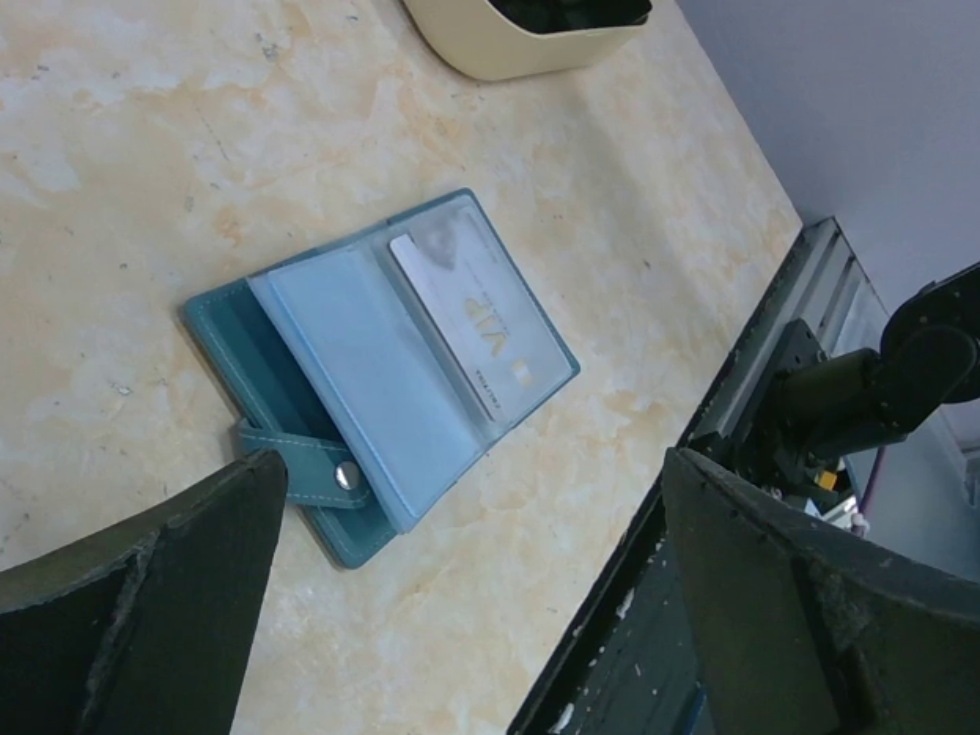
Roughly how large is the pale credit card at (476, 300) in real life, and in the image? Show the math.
Actual size: about 8.9 cm
Edges: (432, 224), (537, 403)
Size in pixels = sqrt((537 - 432)^2 + (403 - 224)^2) = 208 px
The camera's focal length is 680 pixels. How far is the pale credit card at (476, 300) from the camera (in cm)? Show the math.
Depth = focal length * actual size / size in pixels = 680 * 8.9 / 208 = 29.1 cm
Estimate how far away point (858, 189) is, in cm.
65.7
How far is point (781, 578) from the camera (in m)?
0.091
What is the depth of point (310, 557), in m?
0.223
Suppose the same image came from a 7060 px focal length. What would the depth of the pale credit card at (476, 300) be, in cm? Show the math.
Depth = focal length * actual size / size in pixels = 7060 * 8.9 / 208 = 302.1 cm
